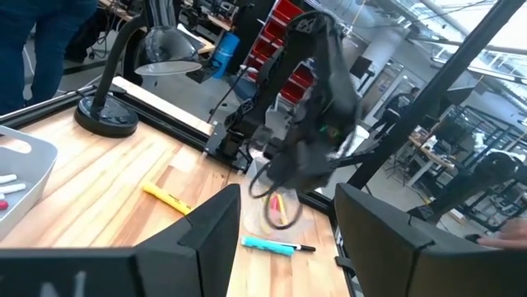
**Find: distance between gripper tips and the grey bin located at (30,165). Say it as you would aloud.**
forty-five centimetres

